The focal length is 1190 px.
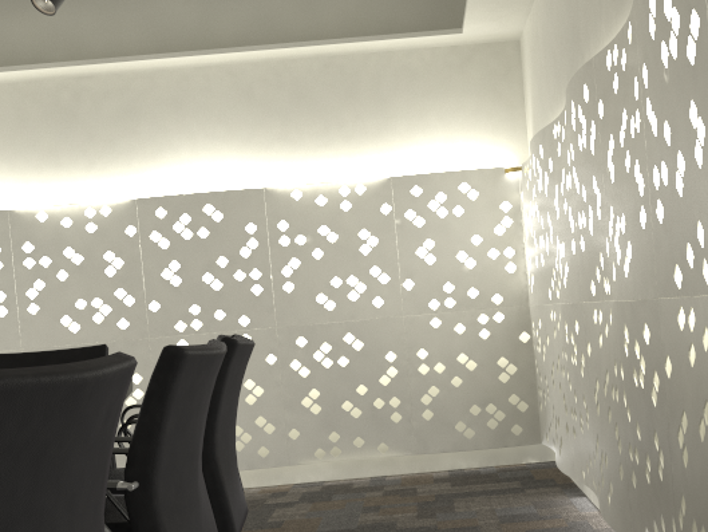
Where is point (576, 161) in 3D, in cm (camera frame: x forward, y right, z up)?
(360, 68, 32)

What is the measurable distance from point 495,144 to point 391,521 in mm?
2095

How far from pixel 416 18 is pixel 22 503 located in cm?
470

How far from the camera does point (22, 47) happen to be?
5.84 metres

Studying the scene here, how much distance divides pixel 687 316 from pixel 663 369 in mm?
228

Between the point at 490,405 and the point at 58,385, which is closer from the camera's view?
the point at 58,385

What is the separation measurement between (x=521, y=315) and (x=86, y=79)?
7.70ft

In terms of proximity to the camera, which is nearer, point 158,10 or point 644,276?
point 644,276

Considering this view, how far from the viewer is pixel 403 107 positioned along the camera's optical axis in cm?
573

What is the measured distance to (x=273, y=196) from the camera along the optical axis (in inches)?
221

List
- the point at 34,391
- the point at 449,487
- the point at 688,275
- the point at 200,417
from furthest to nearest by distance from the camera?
1. the point at 449,487
2. the point at 688,275
3. the point at 200,417
4. the point at 34,391

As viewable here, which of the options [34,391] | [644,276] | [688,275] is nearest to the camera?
[34,391]

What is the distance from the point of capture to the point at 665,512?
2673mm

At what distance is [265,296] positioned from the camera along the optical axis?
5588 millimetres

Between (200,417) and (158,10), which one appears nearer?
(200,417)

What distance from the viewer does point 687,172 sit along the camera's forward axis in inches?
87.3

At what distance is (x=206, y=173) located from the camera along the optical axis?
227 inches

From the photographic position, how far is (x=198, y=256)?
18.4 feet

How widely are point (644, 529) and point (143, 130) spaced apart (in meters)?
3.55

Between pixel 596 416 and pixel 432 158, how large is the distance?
234 centimetres

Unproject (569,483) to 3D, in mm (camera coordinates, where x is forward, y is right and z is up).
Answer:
(4897, 905, -910)

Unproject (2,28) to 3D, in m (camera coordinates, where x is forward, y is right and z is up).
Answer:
(5.85, -1.66, 1.11)

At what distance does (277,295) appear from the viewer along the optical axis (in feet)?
18.3
